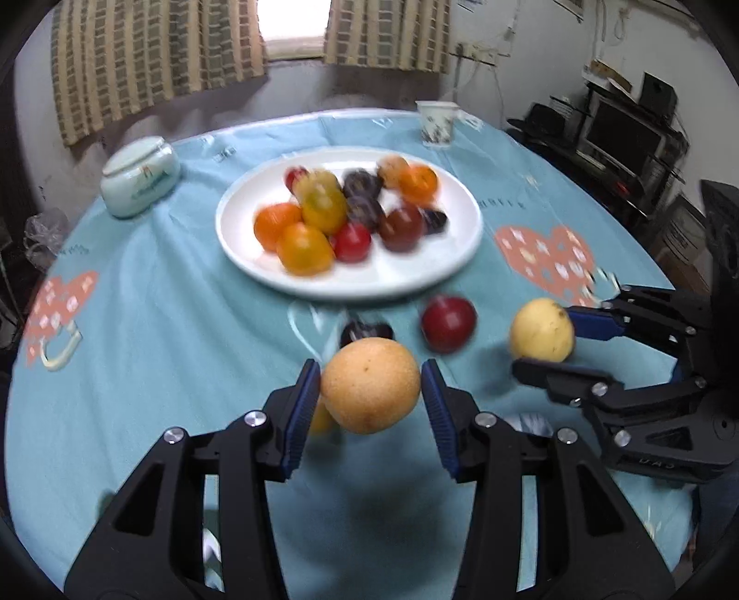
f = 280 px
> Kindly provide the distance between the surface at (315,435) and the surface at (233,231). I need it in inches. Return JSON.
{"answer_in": 7.3}
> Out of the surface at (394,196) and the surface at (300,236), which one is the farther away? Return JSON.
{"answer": "surface at (394,196)"}
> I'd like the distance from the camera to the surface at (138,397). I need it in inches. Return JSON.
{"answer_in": 5.6}
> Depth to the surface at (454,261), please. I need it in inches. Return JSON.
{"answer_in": 7.9}
